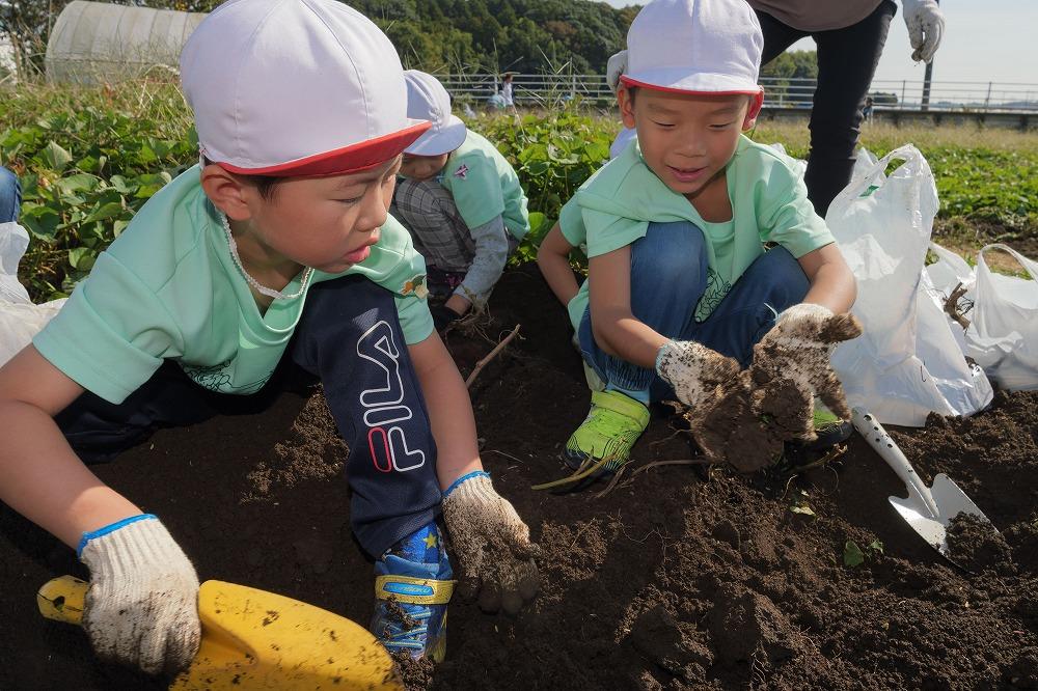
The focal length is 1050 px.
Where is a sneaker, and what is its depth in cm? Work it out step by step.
Location: (413, 597)
Edges: (409, 657), (418, 530)
Size in pixels = √((418 − 409)² + (657 − 530)²) = 127 px
Actual size ≈ 12.5 cm
Depth = focal length × actual size ÷ size in pixels = 1050 × 12.5 ÷ 127 = 103.3 cm
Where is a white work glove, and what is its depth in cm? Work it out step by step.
Location: (140, 597)
Edges: (119, 522), (163, 671)
Size in pixels = √((163 − 119)² + (671 − 522)²) = 155 px
Actual size ≈ 13.3 cm
Depth = focal length × actual size ÷ size in pixels = 1050 × 13.3 ÷ 155 = 90.1 cm
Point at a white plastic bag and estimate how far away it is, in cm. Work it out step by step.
Location: (898, 300)
Edges: (875, 163), (919, 424)
Size in pixels = √((919 − 875)² + (424 − 163)²) = 265 px
Actual size ≈ 35.6 cm
Depth = focal length × actual size ÷ size in pixels = 1050 × 35.6 ÷ 265 = 141.1 cm
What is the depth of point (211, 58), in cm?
88.9
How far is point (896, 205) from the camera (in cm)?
140.0
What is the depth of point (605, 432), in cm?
126.7
